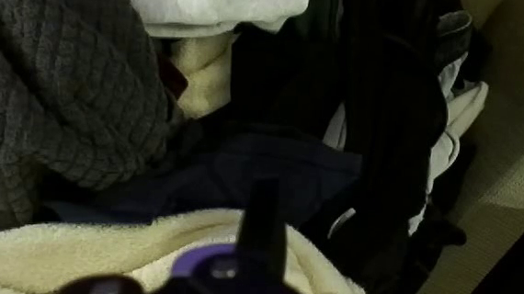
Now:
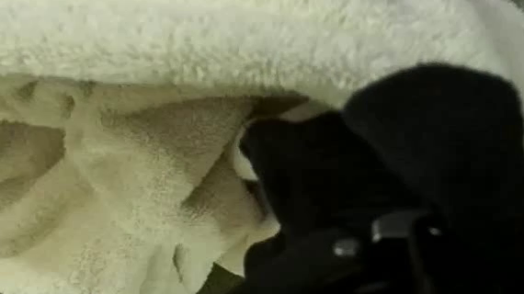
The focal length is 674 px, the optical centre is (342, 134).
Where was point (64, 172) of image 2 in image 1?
out of view
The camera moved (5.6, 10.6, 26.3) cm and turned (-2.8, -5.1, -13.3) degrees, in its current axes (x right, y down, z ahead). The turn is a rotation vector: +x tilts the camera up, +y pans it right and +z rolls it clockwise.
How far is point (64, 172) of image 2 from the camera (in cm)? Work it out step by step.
Same point in image 1: out of view, so can't triangulate
Depth by eye ≈ 19.5 cm
